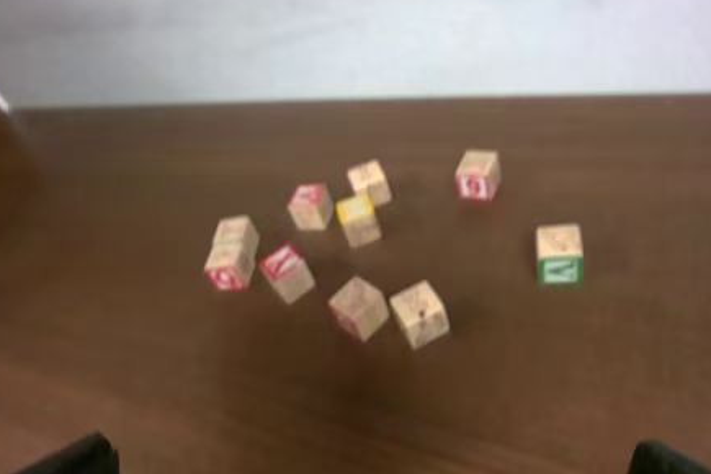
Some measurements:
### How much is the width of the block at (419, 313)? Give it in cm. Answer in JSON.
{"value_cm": 3.3}

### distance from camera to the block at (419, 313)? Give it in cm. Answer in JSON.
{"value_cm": 37.0}

